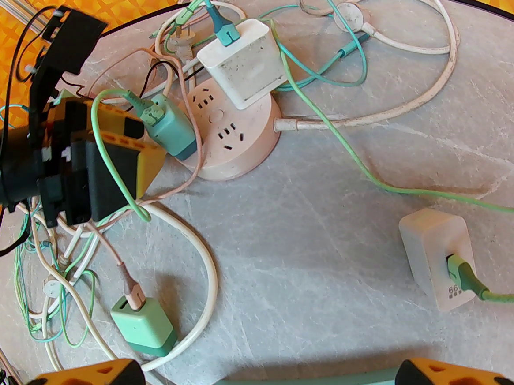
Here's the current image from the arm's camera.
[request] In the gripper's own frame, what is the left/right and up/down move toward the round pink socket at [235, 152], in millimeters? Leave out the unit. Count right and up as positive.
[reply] [-23, 32]
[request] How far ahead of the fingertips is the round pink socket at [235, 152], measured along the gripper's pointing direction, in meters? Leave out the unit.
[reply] 0.164
